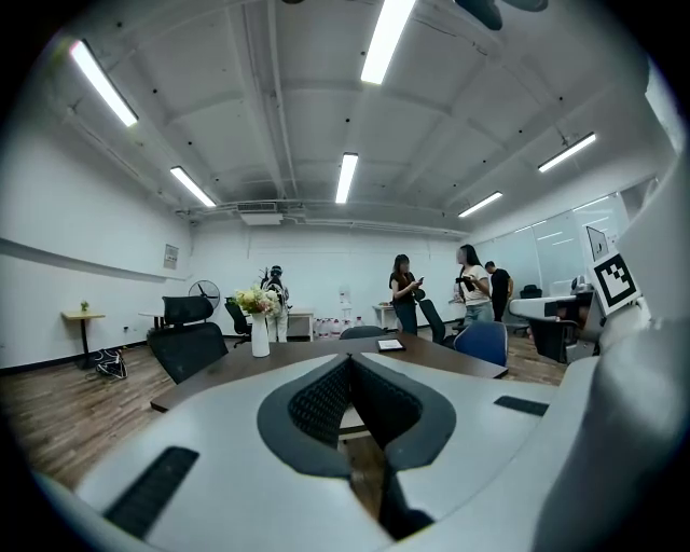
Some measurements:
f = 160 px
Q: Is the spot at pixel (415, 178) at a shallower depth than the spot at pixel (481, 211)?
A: yes
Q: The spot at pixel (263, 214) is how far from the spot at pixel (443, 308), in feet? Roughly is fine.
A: 17
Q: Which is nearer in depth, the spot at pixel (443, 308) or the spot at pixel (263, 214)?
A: spot at pixel (263, 214)
